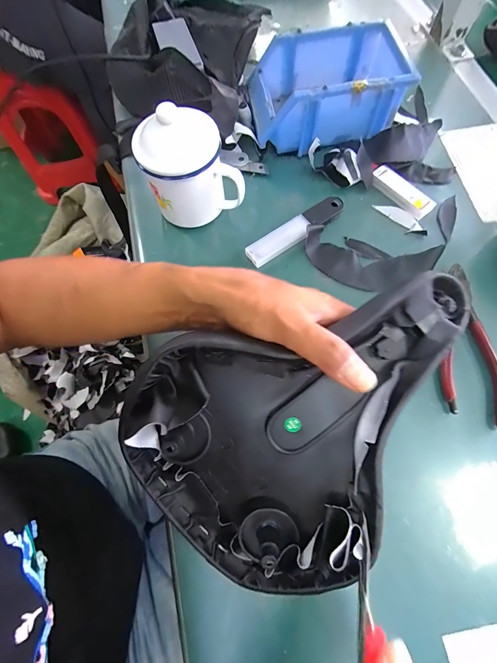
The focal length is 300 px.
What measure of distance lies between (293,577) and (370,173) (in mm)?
411

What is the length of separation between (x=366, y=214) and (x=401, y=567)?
0.353 meters

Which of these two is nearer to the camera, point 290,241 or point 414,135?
point 290,241

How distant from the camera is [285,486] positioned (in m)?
0.208

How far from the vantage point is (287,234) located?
0.343 m

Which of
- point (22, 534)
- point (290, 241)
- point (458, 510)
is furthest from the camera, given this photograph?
point (290, 241)

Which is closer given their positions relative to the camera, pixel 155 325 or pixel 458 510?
pixel 155 325

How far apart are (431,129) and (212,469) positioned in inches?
19.04

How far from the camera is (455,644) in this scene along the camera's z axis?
0.223 m

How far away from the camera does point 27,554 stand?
0.182 m

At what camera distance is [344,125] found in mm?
379

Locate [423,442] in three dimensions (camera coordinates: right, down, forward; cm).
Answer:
(16.1, 10.2, 28.0)

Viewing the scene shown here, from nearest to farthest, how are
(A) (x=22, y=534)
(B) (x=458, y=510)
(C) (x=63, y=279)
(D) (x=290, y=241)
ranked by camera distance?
(A) (x=22, y=534) < (C) (x=63, y=279) < (B) (x=458, y=510) < (D) (x=290, y=241)

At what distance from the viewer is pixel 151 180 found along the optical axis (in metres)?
0.307

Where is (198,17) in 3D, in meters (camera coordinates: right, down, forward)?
(-0.087, -0.547, 0.530)

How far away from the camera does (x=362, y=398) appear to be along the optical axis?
0.196m

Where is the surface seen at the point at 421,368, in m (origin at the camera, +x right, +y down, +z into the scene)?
(0.109, 0.024, 0.191)

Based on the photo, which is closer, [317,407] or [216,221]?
[317,407]

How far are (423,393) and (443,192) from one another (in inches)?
9.92

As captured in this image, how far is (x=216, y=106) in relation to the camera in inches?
14.84

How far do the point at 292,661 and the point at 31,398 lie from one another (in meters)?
0.906

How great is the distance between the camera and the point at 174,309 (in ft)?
0.694

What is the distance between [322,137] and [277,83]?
110 millimetres
